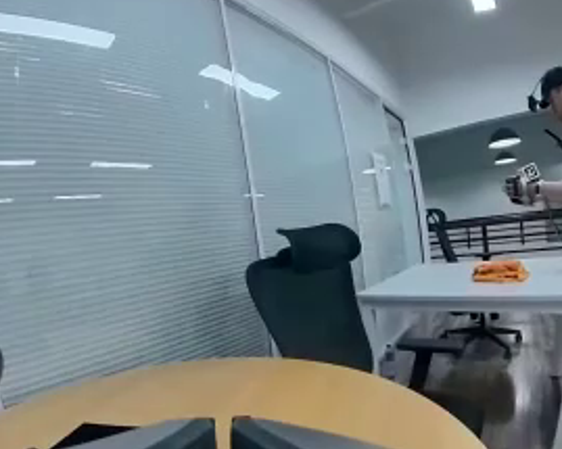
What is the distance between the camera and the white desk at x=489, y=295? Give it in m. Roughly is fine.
1.2 meters
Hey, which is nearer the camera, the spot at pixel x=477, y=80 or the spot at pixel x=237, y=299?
the spot at pixel x=237, y=299
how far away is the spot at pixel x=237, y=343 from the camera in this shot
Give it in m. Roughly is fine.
1.2 meters
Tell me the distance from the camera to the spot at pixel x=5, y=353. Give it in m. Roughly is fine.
0.6 meters
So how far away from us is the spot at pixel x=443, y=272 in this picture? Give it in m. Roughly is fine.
1.8 meters
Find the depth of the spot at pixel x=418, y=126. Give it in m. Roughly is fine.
4.0 meters
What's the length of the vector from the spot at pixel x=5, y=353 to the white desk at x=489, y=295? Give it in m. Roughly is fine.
1.7 meters
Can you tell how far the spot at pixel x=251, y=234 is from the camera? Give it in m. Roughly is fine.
1.4 meters
